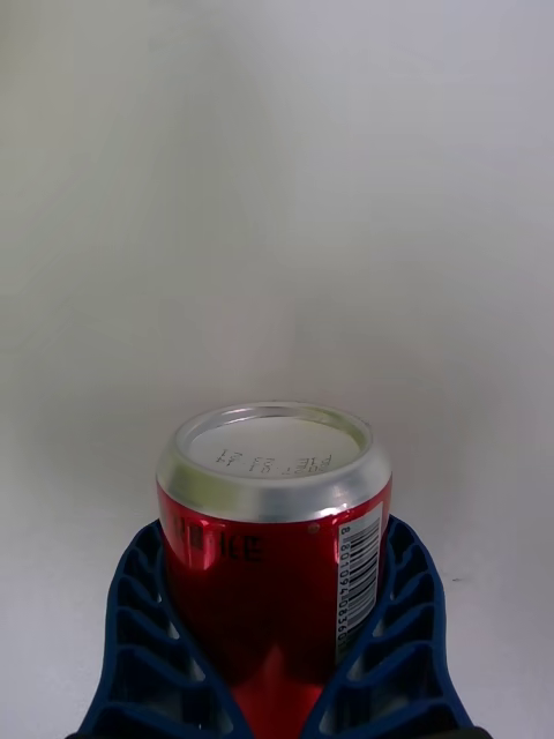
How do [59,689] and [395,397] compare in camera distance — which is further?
[59,689]

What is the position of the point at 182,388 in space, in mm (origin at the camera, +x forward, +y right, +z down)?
(151, -30, 5)

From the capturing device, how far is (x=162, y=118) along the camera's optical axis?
5.55 inches

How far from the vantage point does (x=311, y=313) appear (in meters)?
0.14

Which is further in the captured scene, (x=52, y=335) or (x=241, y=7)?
(x=52, y=335)

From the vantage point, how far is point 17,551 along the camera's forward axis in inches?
6.61

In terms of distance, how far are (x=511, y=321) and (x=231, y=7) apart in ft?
0.41

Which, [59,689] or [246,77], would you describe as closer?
[246,77]

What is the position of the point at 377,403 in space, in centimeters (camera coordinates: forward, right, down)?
(14.4, 3.3, 1.0)

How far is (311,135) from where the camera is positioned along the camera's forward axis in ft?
0.45

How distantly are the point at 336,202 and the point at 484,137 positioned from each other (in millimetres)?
46

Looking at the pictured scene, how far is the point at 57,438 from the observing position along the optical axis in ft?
0.52

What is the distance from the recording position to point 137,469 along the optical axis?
0.516 feet

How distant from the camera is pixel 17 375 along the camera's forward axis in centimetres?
15.9

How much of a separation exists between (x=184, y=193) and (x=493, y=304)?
101 mm

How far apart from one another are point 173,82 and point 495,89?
0.313ft

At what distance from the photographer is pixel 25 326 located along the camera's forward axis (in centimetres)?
15.6

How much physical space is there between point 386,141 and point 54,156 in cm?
10.6

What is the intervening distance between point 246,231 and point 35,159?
0.07 m

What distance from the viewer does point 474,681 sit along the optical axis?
151 mm

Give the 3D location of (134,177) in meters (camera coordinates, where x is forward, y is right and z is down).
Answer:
(0.144, -0.044, -0.063)
